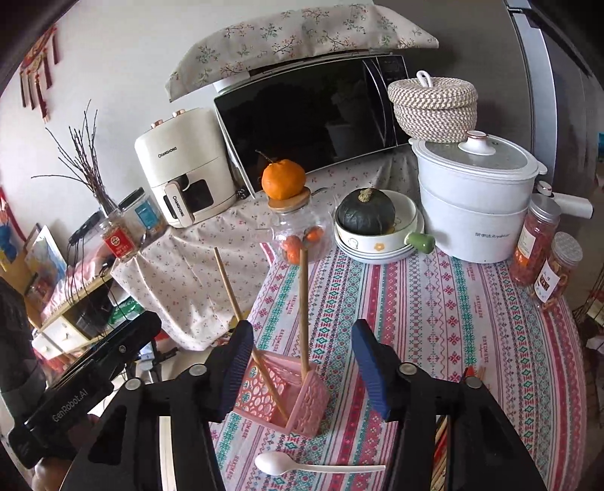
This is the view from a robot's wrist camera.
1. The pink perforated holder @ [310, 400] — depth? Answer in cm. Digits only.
21.0
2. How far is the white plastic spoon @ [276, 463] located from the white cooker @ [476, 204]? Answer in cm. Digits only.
42.2
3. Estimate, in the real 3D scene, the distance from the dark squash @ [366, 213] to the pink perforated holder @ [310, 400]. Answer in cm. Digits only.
28.3
